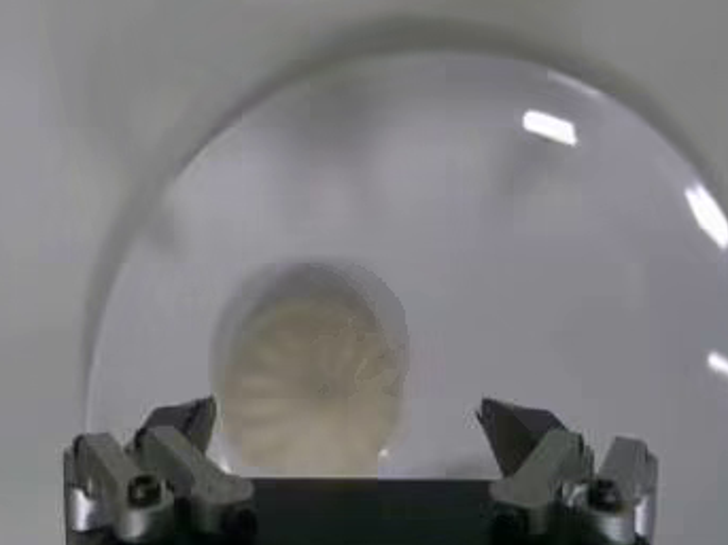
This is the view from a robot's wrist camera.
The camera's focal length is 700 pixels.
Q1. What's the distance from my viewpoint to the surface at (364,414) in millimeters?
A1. 318

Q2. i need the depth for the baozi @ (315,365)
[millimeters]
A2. 313

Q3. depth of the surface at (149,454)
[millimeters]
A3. 170

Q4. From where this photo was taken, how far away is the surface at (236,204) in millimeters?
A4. 295

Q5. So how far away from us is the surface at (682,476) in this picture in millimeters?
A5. 344

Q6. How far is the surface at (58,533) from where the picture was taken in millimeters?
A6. 301

